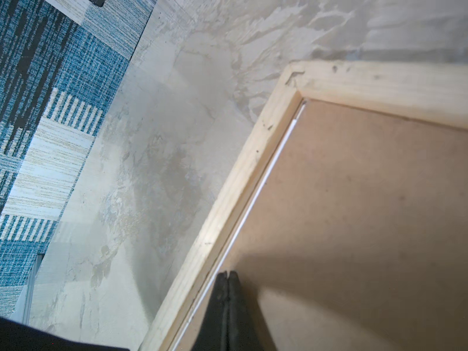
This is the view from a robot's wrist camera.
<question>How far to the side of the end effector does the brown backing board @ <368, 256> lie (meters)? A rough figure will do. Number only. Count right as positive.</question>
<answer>0.05</answer>
